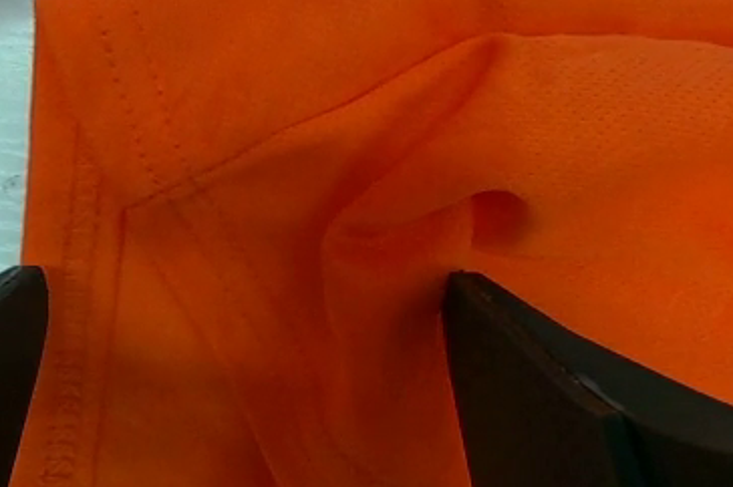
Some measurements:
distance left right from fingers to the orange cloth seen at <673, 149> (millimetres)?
80 to the right

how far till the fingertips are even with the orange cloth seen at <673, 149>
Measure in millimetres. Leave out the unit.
17

